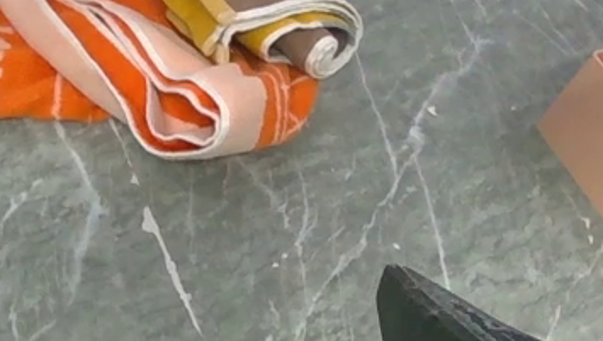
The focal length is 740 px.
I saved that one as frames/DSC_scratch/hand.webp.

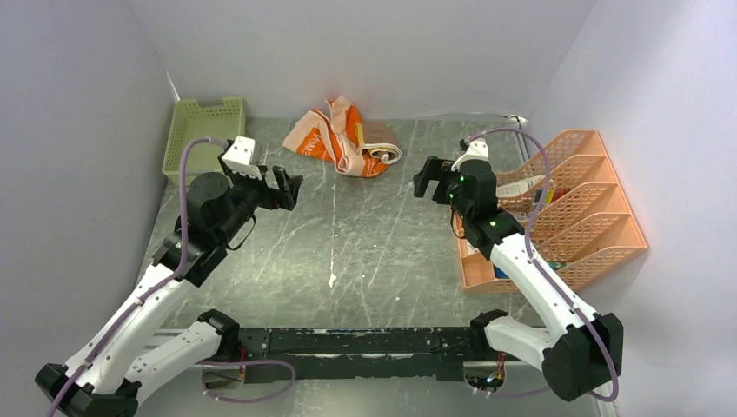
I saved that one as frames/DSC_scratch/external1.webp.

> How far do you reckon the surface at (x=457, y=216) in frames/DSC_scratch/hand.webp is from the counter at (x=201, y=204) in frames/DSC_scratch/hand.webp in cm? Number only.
19.5
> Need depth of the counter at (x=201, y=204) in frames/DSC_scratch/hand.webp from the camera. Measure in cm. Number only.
52.0
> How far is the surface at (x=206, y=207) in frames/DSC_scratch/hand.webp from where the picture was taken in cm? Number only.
52.0
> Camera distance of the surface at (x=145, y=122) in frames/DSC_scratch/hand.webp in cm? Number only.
49.8
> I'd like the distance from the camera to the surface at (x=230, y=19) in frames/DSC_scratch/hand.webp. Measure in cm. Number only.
51.0
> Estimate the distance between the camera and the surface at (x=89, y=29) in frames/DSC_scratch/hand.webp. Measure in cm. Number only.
52.5
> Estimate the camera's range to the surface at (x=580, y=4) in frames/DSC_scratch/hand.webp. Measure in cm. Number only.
76.0
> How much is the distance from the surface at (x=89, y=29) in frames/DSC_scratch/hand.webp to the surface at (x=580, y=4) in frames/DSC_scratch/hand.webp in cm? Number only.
48.9
